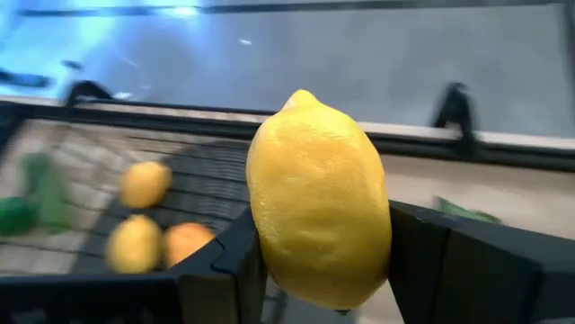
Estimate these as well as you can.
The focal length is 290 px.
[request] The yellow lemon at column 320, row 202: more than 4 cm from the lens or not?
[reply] Yes
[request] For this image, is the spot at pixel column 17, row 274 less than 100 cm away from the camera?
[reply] Yes
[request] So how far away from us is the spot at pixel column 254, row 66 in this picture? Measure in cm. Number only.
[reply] 168.9
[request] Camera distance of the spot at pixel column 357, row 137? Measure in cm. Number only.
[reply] 8.6
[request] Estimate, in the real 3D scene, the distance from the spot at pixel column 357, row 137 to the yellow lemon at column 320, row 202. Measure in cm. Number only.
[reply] 2.2
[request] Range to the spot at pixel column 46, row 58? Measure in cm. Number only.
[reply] 217.8
